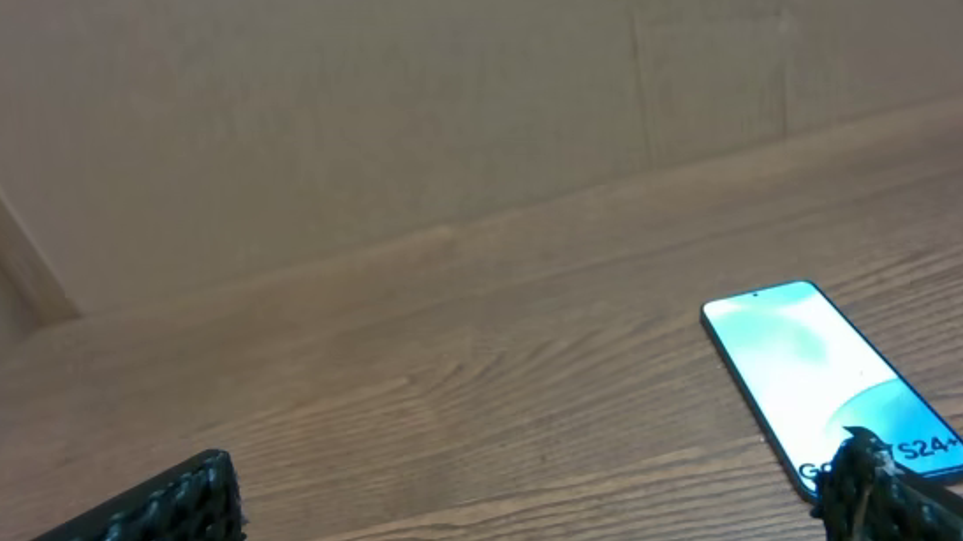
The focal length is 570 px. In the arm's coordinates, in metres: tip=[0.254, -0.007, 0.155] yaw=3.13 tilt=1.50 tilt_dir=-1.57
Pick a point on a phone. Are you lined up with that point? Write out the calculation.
Phone: pixel (823, 385)
Spot straight below the gripper: below the picture
Error right in the picture: about 0.130 m
Error up in the picture: about 0.165 m
Picture right, in the arm's axes = (cos(yaw), sin(yaw)) = (cos(3.13), sin(3.13)) = (-1.000, 0.012)
Picture up, in the arm's axes = (-sin(yaw), cos(yaw)) = (-0.012, -1.000)
Move = error right * picture right + error up * picture up = 0.130 * (-1.000, 0.012) + 0.165 * (-0.012, -1.000) = (-0.132, -0.163) m
Goal = tip + move = (0.254, -0.007) + (-0.132, -0.163) = (0.122, -0.170) m
Length of the move = sqrt((-0.132)^2 + (-0.163)^2) = 0.210 m
Lined up (within 0.02 m)? 0.210 >= 0.02, so no
